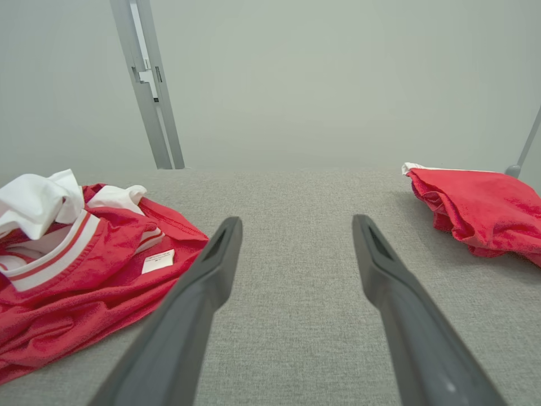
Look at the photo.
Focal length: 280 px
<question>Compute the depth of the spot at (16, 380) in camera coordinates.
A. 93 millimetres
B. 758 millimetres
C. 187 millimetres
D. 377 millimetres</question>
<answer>C. 187 millimetres</answer>
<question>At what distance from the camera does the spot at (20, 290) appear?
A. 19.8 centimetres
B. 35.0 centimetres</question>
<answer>A. 19.8 centimetres</answer>
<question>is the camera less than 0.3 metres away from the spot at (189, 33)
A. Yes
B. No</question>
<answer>B. No</answer>
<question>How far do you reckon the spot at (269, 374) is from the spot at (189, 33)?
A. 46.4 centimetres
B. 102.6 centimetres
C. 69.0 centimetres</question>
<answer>C. 69.0 centimetres</answer>
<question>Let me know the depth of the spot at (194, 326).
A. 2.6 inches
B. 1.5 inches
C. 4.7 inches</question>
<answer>A. 2.6 inches</answer>
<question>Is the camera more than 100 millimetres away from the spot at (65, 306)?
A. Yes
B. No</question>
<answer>A. Yes</answer>
